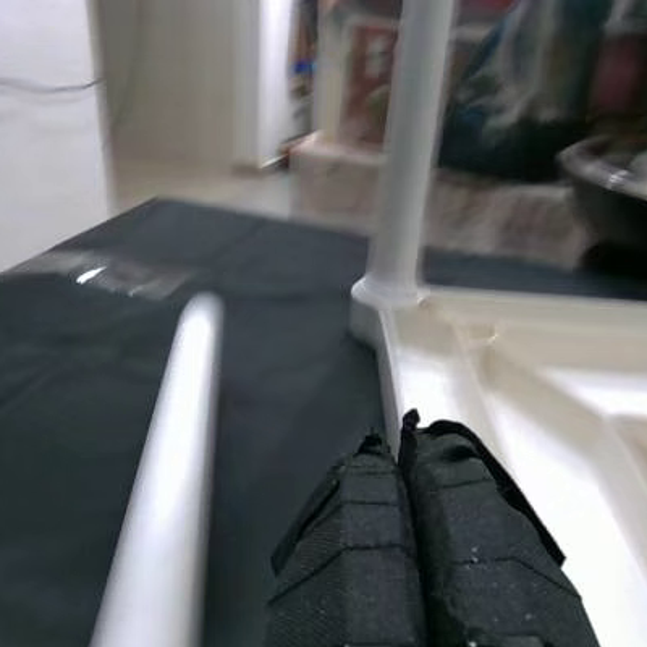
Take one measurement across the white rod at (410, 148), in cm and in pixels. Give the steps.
Real size ~ 3.1 cm
Opposite edges: (386, 145), (434, 151)
Size in the image = sqrt((434 - 386)**2 + (151 - 145)**2) = 48 px
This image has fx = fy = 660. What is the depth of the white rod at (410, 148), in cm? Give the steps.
Distance from the camera = focal length * real size / size in the image = 660 * 3.1 / 48 = 42.6 cm
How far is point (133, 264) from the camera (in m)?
0.58
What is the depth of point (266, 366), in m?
0.44
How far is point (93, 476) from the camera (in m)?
0.33
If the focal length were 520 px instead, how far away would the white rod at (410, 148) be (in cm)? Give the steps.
Distance from the camera = focal length * real size / size in the image = 520 * 3.1 / 48 = 33.6 cm
